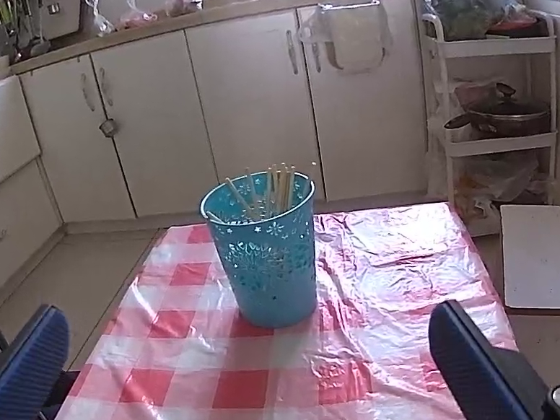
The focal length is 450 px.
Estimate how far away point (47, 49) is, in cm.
176.5
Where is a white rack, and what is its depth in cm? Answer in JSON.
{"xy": [439, 58], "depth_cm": 107.1}
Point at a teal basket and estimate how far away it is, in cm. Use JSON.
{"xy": [268, 260], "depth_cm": 47.1}
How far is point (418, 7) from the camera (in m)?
1.218
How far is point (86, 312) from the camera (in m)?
1.326
